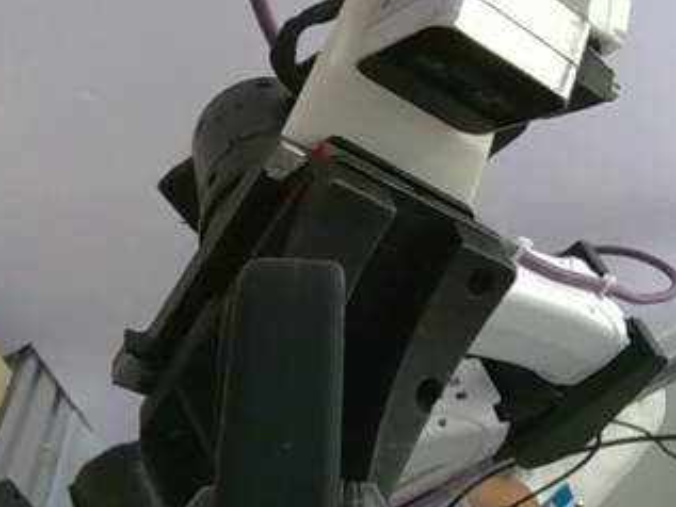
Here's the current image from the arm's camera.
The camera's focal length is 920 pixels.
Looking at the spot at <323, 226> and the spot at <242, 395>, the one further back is the spot at <323, 226>.
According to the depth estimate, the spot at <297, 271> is 101 millimetres from the camera.
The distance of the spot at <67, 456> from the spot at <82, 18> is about 354 millimetres.
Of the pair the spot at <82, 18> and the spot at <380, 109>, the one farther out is the spot at <82, 18>.
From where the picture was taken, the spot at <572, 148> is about 811 millimetres away.
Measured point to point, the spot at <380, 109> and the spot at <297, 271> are 167 millimetres apart.
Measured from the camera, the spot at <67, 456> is 760 millimetres away.
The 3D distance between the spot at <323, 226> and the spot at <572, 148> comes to 626 millimetres.
